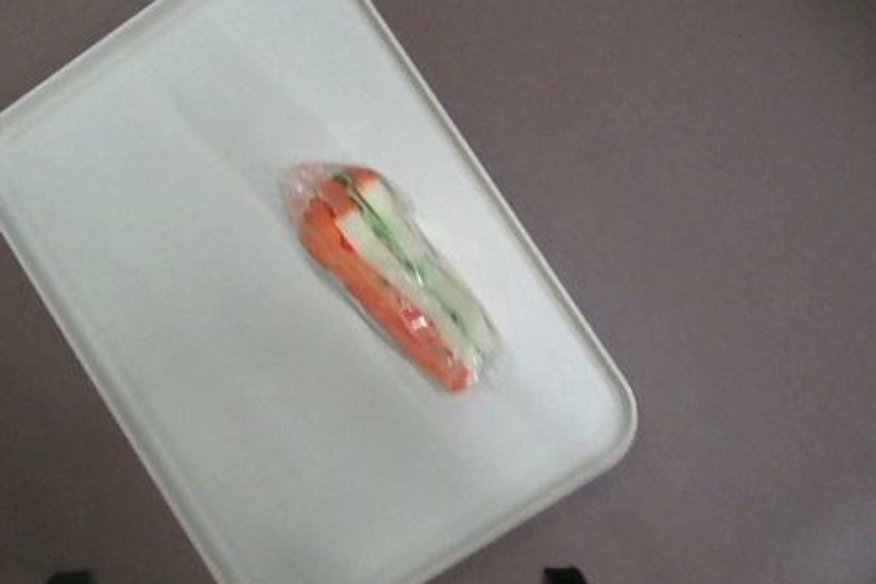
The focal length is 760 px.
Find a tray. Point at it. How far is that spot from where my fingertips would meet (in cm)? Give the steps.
Where the fingertips would meet: pixel (326, 576), depth ≈ 15.5 cm
Tray: pixel (323, 476), depth ≈ 45.5 cm
Ahead = object depth − fingertip depth = 45.5 − 15.5 = 30.0 cm
Right of the fingertips ≈ -2.1 cm
Down from the fingertips ≈ 4.3 cm
Straight-line distance = √(ahead² + right² + down²) = √(30.0² + (-2.1)² + 4.3²) = 30.4 cm
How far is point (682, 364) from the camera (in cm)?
43.9
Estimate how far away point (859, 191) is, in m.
0.431
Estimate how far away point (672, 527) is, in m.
0.439
